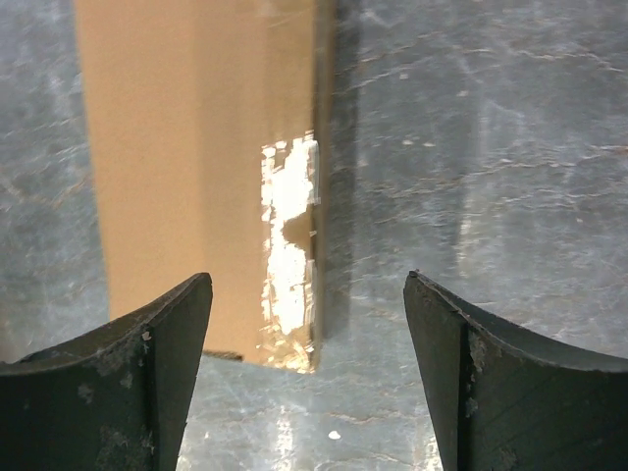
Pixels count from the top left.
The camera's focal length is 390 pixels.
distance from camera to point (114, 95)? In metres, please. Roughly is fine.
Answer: approx. 0.20 m
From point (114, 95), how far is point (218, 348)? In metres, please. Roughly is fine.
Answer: approx. 0.15 m
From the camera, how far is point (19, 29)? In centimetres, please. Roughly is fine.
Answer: approx. 24 cm
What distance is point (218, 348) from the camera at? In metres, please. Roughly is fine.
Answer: approx. 0.22 m
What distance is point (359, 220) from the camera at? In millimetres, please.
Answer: approx. 216 mm
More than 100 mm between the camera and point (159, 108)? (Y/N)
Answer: Y
